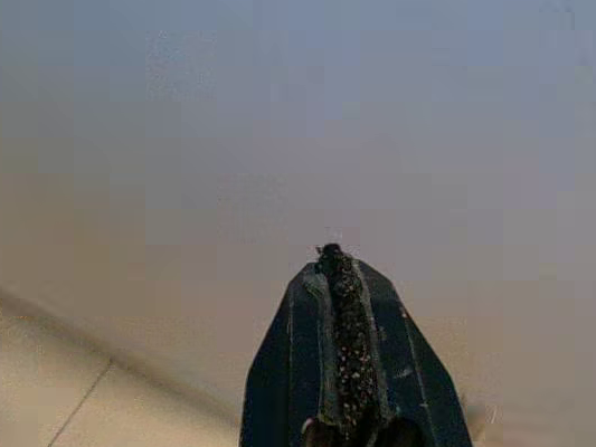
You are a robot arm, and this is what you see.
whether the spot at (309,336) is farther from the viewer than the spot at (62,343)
No.
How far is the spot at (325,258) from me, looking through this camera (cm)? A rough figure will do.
Roughly 10 cm.
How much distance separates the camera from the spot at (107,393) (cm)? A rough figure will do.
Roughly 73 cm.
